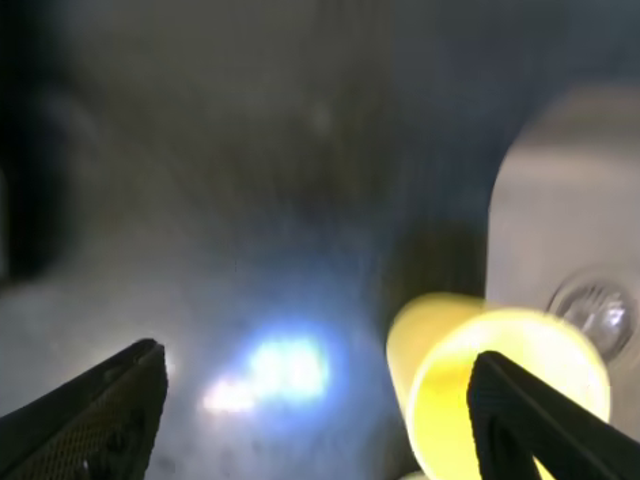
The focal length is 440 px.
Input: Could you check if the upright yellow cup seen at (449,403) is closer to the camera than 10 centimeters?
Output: no
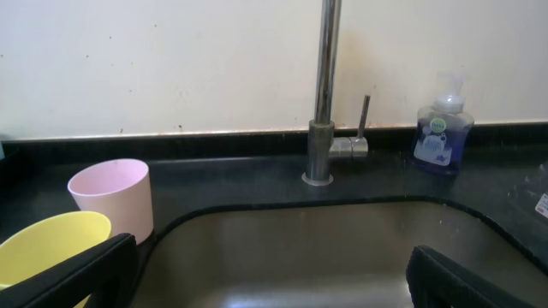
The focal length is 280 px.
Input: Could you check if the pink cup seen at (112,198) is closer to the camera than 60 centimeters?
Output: yes
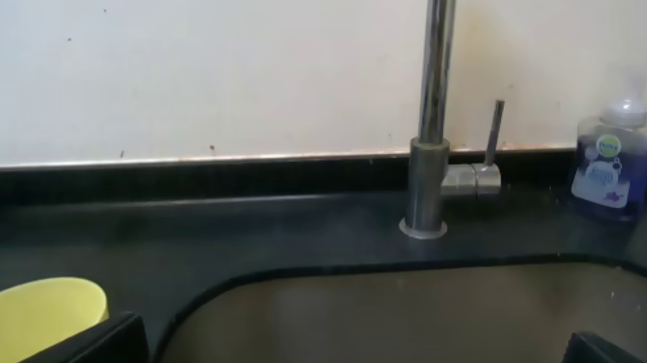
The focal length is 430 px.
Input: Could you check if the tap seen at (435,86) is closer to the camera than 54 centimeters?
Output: yes
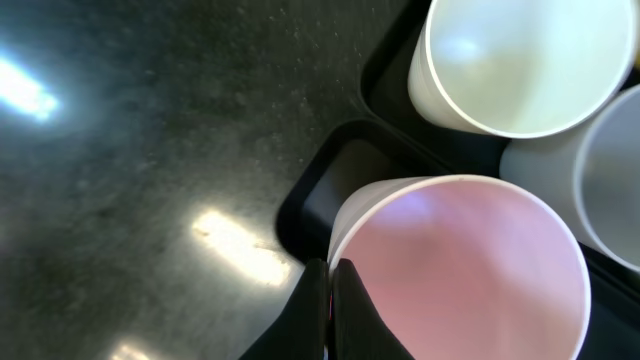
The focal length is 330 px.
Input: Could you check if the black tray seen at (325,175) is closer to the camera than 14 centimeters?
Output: no
